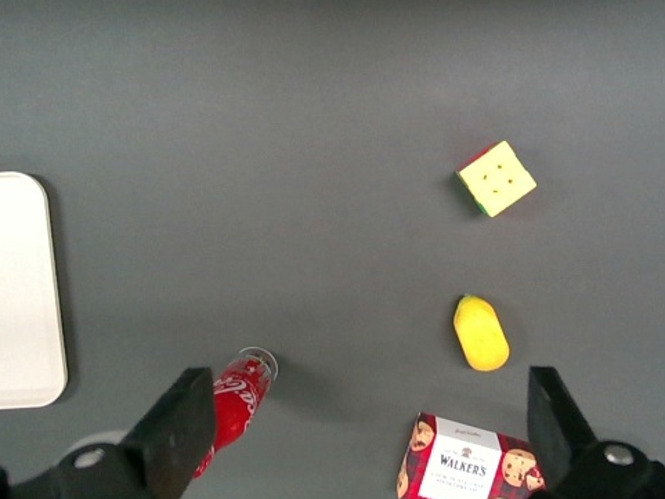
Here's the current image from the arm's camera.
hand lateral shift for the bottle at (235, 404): 14.4 cm to the left
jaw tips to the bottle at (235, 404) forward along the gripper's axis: 31.8 cm
